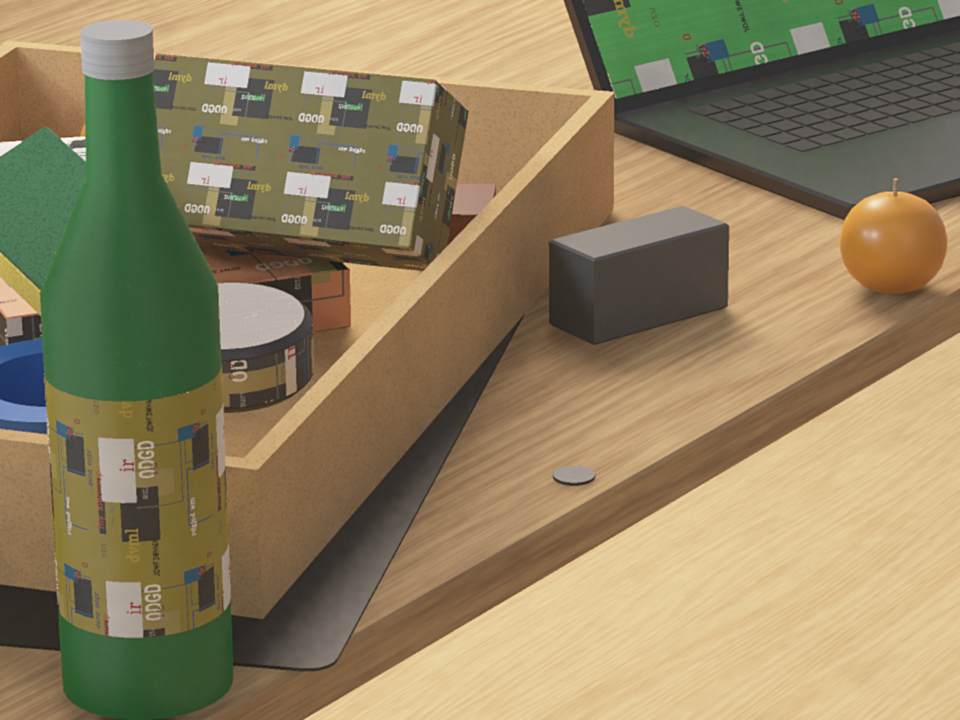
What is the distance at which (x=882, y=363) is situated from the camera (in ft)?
6.519

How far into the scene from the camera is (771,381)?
75.46 inches

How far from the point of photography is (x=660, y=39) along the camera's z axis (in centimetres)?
235.4

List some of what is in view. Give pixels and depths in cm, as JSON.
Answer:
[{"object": "box", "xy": [310, 159], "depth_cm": 192.7}, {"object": "coin", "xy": [574, 475], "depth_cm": 179.6}]

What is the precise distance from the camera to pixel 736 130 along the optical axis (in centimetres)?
228.7

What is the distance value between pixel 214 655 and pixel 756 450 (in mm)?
433

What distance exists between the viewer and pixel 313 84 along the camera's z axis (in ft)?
6.347

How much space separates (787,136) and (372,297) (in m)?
0.369

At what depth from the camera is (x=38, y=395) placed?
1829mm

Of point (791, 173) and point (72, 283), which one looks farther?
point (791, 173)

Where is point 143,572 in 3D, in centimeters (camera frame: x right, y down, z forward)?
(-14.4, 9.1, 152.5)

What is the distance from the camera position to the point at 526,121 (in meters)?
2.161

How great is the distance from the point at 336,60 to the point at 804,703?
1.307 meters

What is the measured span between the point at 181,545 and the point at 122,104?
0.194m

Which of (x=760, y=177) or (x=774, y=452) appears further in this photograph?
(x=774, y=452)

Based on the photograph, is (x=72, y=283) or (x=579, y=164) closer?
(x=72, y=283)

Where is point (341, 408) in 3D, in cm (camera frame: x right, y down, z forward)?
(-6.7, 2.3, 172.1)

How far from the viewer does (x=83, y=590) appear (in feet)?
5.041
